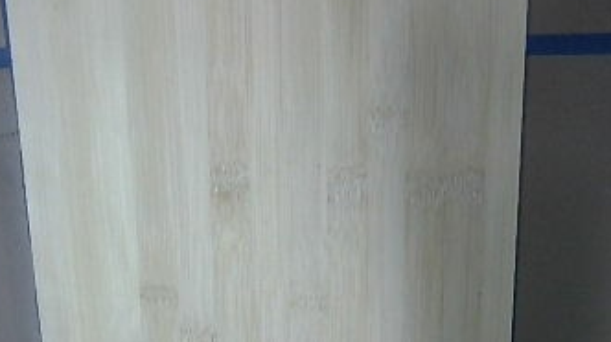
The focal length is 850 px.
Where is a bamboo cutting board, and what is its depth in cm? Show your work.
Pixel: (265, 35)
Endpoints: (24, 161), (518, 161)
Apparent size = 518 − 24 = 494 px
Physical size ≈ 23.8 cm
Depth = focal length × physical size ÷ apparent size = 850 × 23.8 ÷ 494 = 41.0 cm
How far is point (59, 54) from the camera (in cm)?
39.6
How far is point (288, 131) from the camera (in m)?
0.404
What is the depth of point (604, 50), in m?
0.401
